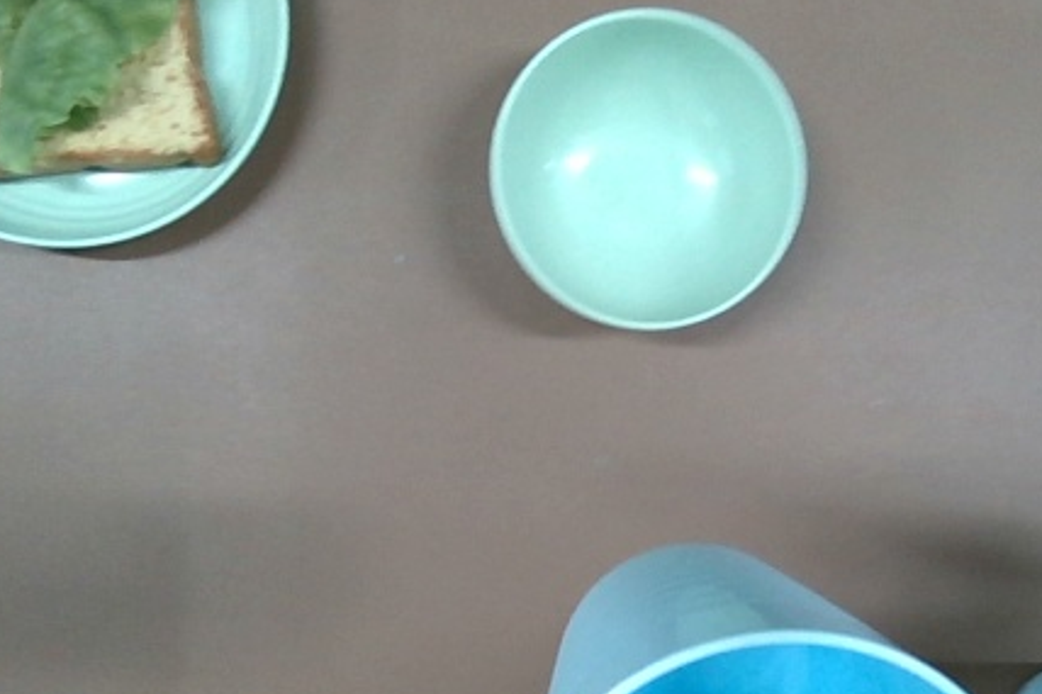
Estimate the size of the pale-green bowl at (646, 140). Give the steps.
Real size ~ 13.6 cm
Opposite edges: (577, 28), (720, 313)
Size in the image = sqrt((720 - 577)**2 + (313 - 28)**2) = 319 px
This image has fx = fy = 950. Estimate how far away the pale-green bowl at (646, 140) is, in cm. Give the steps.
Depth = focal length * real size / size in the image = 950 * 13.6 / 319 = 40.5 cm
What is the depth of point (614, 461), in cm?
46.9
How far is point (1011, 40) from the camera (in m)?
0.470
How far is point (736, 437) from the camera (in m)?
0.474
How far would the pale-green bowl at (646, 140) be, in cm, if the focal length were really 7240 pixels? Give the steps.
Depth = focal length * real size / size in the image = 7240 * 13.6 / 319 = 308.7 cm
